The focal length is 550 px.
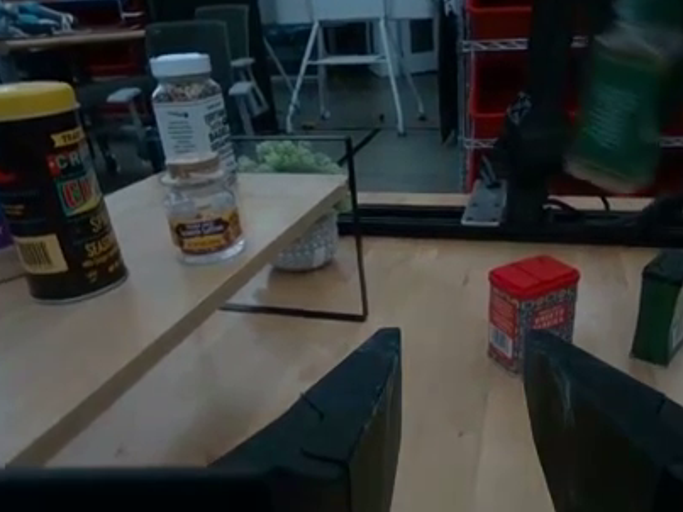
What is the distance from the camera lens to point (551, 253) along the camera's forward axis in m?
0.633

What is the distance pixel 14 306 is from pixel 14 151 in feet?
0.279

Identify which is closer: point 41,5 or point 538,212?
point 538,212

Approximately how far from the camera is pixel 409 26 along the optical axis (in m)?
4.961

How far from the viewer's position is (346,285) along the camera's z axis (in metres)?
0.616

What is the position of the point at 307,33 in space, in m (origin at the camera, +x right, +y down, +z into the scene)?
(-0.300, -2.073, 5.184)

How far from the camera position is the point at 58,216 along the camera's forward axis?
0.295m

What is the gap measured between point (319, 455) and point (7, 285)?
335mm

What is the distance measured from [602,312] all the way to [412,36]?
4964 mm

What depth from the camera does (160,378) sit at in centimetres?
49.6

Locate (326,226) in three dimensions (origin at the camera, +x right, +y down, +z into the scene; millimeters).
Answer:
(-15, -34, 637)

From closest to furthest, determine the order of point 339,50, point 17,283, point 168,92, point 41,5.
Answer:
1. point 17,283
2. point 168,92
3. point 41,5
4. point 339,50

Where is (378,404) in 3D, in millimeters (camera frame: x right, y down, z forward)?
(5, 20, 74)

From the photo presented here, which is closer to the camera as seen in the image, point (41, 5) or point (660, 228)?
point (660, 228)

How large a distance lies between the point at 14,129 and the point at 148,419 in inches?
9.96

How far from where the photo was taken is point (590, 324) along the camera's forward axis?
19.21 inches

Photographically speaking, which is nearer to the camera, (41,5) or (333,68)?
(41,5)

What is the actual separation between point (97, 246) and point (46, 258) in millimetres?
24

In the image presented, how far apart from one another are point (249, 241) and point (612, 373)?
0.997ft

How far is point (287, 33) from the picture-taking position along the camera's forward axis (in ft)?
17.198

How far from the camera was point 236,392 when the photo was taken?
1.530 feet

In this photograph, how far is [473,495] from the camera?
0.335 meters

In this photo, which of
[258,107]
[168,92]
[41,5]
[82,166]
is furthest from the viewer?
[41,5]
